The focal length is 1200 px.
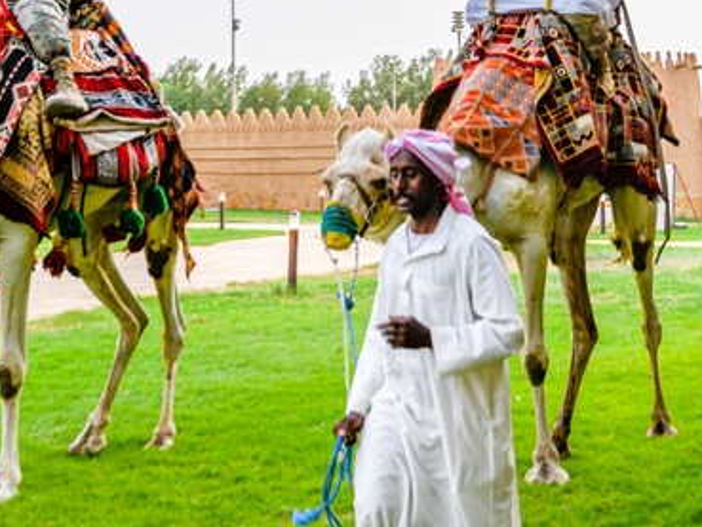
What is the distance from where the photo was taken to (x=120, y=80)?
6892 millimetres

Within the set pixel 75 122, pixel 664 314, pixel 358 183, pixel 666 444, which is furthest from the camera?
pixel 664 314

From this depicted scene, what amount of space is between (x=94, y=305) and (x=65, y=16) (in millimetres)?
8791

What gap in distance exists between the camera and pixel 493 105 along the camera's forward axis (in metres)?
6.19

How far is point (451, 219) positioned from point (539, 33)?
119 inches

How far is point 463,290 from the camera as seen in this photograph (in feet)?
12.3

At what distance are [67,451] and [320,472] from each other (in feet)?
5.17

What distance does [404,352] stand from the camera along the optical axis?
381 centimetres

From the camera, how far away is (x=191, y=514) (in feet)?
18.4

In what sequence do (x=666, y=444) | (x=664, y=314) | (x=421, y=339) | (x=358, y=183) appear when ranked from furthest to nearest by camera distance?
1. (x=664, y=314)
2. (x=666, y=444)
3. (x=358, y=183)
4. (x=421, y=339)

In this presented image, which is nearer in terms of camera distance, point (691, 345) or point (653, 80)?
point (653, 80)

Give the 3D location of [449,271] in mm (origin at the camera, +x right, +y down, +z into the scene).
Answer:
(293, 24, 3784)

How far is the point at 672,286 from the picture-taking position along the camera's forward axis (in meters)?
16.8

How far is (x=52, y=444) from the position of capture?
7.14m

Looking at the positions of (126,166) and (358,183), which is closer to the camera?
(358,183)

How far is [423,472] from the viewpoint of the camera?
12.1ft

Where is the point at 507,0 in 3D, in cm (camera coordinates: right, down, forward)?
(84, -145, 690)

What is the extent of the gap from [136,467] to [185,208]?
197cm

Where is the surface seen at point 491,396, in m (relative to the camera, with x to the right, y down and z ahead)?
(0.42, 0.41, 3.84)

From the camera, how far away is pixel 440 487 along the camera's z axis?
372 cm

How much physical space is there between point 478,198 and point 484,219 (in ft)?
0.52

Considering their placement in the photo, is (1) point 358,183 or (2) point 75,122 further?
(2) point 75,122

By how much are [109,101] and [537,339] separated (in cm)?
264
